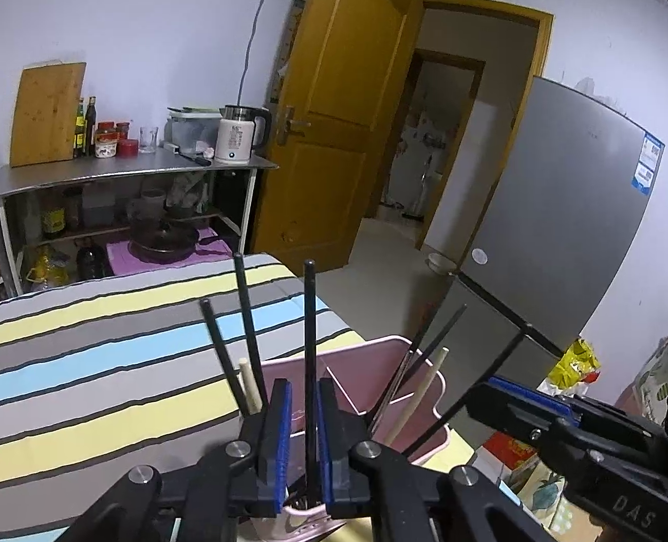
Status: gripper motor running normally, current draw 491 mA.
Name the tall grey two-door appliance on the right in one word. Refrigerator
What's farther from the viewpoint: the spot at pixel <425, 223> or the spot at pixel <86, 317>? the spot at pixel <425, 223>
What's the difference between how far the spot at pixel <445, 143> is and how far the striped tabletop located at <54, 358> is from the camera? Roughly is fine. 328 centimetres
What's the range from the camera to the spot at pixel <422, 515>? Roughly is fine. 5 centimetres
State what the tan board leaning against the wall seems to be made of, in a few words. Light-coloured wood
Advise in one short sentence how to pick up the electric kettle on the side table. Hold it by its black handle and keep it upright in case it contains hot water.
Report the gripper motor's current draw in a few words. 491 mA
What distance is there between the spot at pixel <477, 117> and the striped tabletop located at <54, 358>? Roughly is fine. 309 centimetres
